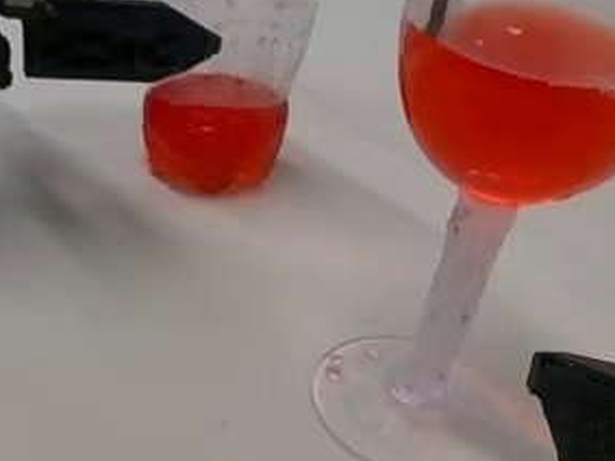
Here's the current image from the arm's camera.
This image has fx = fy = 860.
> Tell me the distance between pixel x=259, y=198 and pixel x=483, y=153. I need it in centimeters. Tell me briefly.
That's roughly 18.6 cm.
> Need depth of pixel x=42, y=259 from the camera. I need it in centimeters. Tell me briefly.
Pixel x=42, y=259 sits about 32.1 cm away.
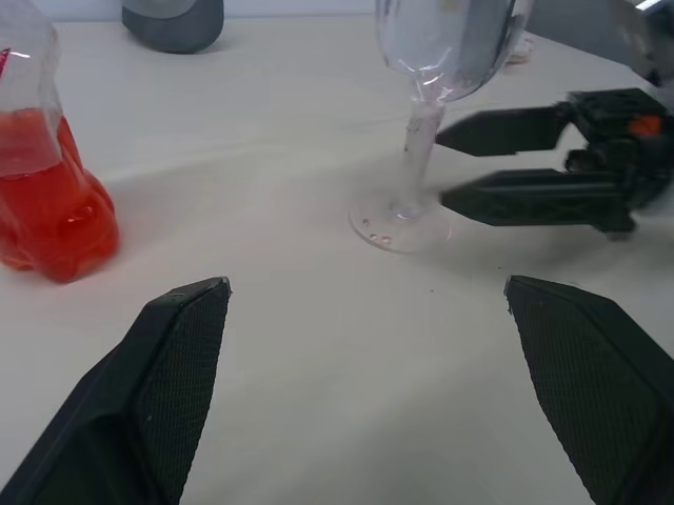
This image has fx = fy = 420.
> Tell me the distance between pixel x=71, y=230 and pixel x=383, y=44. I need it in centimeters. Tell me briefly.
That's roughly 17.0 cm.
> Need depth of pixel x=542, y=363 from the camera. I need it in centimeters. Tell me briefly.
Pixel x=542, y=363 sits about 8.7 cm away.
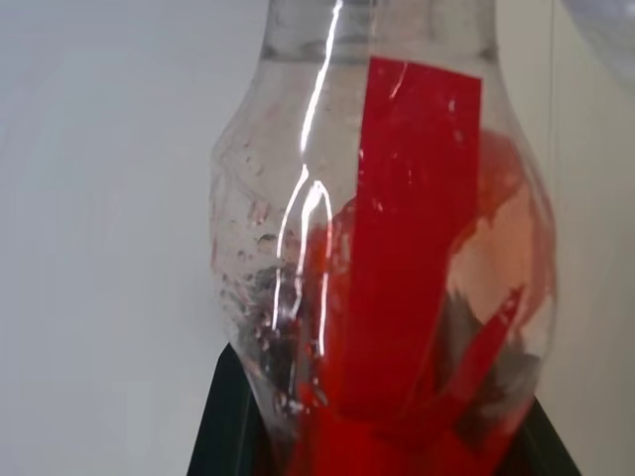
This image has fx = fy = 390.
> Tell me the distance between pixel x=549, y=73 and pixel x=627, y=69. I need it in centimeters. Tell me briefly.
That's roughly 5.9 cm.
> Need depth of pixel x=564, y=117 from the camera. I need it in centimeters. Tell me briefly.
Pixel x=564, y=117 sits about 27.6 cm away.
